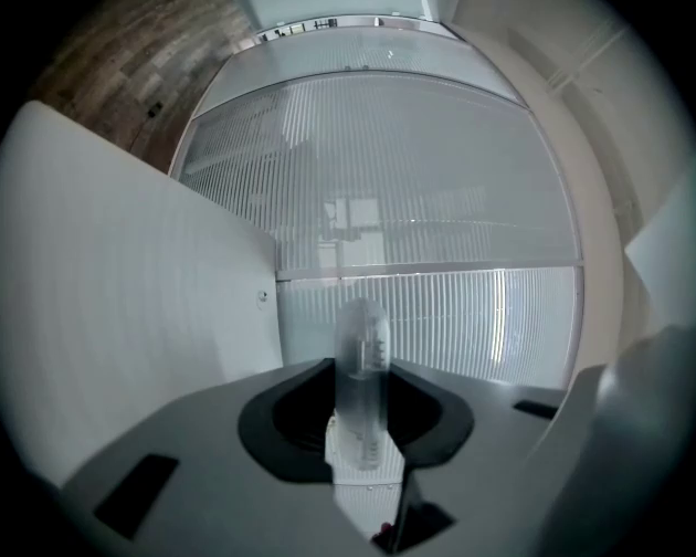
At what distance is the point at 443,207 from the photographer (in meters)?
0.498

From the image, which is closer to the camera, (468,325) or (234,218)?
(234,218)

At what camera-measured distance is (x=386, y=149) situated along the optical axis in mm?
501

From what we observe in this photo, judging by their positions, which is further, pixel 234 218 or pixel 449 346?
pixel 449 346

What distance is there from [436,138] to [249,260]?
0.788m

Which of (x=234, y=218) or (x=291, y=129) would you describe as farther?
(x=291, y=129)

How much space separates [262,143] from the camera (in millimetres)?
523

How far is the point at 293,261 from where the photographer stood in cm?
52.9

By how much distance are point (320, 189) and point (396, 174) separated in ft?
0.859

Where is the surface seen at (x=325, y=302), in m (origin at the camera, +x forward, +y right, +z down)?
(0.527, -0.073, 0.076)

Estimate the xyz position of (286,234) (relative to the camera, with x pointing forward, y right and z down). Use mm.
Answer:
(528, -204, -146)

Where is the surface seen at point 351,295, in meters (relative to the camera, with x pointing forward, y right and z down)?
(0.522, 0.012, 0.054)

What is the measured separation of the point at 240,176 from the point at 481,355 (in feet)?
3.802

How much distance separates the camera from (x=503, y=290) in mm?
487

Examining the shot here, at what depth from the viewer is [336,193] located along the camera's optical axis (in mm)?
516

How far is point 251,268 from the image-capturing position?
0.411m

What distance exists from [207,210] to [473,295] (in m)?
0.776

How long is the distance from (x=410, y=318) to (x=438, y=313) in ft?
0.321

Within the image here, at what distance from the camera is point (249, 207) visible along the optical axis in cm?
53.1

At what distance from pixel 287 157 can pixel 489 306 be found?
3.030 ft

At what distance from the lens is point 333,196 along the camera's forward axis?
1.694 ft
